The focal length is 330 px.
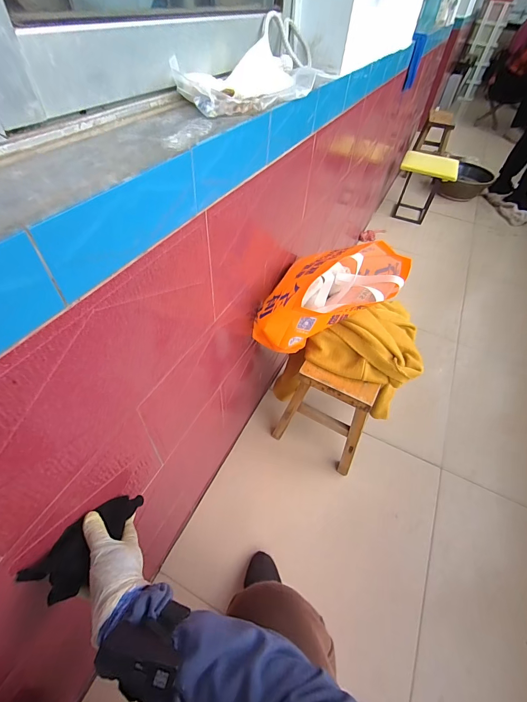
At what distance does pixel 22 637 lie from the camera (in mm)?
404

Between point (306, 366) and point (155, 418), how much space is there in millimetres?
363

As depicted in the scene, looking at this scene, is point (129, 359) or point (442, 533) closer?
point (129, 359)

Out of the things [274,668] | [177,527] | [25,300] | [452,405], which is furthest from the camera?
[452,405]

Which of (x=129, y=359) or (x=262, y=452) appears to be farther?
(x=262, y=452)

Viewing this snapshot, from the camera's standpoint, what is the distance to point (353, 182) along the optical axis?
1.137 meters

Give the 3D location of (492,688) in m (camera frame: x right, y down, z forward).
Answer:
(0.472, 0.697, 0.673)

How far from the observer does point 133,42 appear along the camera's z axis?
370 mm

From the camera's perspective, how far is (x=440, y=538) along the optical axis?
2.823 feet

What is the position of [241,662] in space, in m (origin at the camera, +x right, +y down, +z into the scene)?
(-0.020, 0.287, 0.300)

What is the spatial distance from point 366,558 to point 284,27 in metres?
1.161

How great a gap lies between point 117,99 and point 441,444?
1171mm

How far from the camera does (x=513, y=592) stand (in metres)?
0.793

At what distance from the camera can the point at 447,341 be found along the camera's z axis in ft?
4.450

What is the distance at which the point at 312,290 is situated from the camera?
2.377 ft

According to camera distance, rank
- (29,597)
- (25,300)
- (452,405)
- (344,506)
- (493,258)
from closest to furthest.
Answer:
(25,300) → (29,597) → (344,506) → (452,405) → (493,258)

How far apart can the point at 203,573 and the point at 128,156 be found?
858mm

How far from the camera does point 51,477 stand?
345 millimetres

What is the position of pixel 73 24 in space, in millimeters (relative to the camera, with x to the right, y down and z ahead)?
(-182, -311, 310)

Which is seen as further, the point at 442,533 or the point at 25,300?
the point at 442,533

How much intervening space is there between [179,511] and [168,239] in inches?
26.52

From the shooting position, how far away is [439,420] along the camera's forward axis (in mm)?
1119

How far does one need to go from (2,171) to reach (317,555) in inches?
37.41
